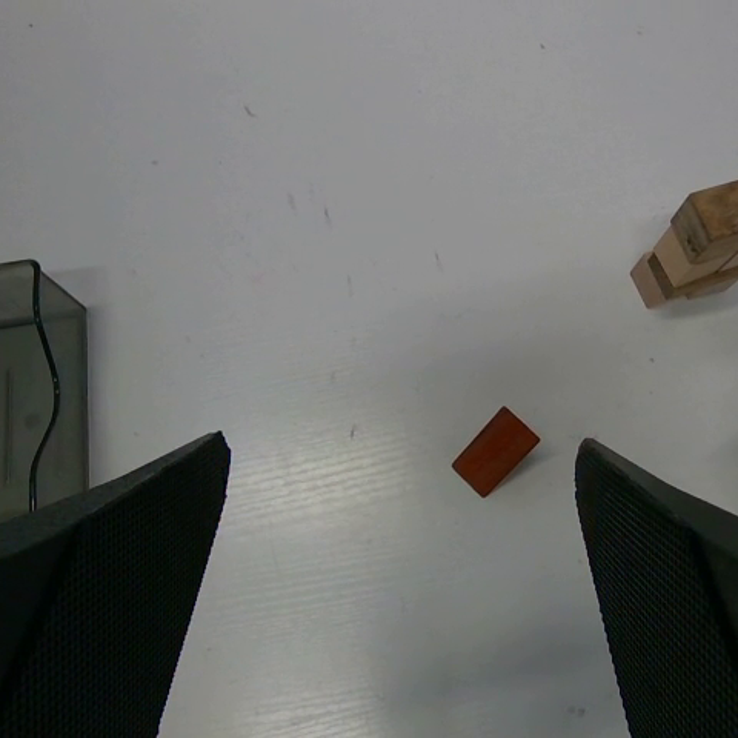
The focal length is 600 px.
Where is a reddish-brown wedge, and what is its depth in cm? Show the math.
Pixel: (494, 451)
Endpoints: (475, 435), (514, 470)
Size in pixels = sqrt((514 - 475)**2 + (470 - 435)**2) = 52 px
True size ~ 3.1 cm
Distance = focal length * true size / size in pixels = 600 * 3.1 / 52 = 35.8 cm
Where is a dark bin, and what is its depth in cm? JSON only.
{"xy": [9, 383], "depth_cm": 39.7}
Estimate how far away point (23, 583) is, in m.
0.074
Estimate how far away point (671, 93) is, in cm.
46.5
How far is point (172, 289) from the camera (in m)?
0.417
